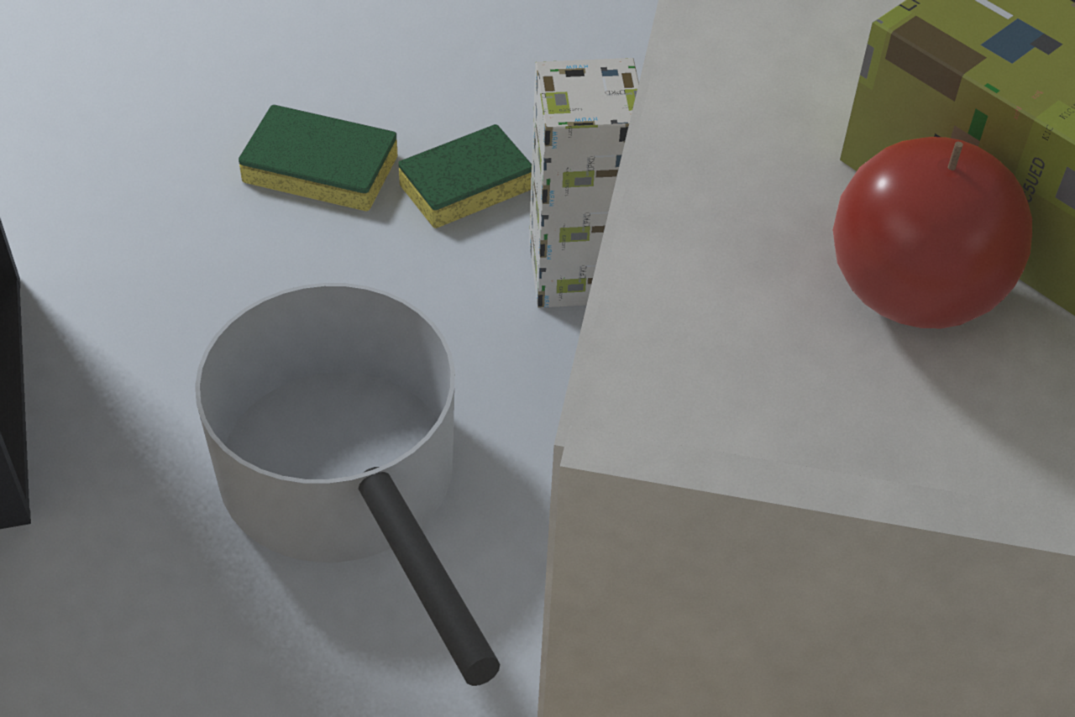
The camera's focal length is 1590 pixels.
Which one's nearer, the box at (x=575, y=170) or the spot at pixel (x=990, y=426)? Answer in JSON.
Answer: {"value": "spot at pixel (x=990, y=426)"}
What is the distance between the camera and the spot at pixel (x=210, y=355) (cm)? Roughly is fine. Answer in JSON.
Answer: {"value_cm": 106}
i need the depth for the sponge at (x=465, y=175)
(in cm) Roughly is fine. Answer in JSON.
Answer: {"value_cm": 127}
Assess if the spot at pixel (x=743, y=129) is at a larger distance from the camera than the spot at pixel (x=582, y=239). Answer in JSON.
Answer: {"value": false}
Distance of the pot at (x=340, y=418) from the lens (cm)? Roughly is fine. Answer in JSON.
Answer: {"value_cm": 114}
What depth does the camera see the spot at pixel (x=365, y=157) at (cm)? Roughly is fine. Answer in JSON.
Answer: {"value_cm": 128}
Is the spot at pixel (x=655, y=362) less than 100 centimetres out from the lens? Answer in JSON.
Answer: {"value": true}
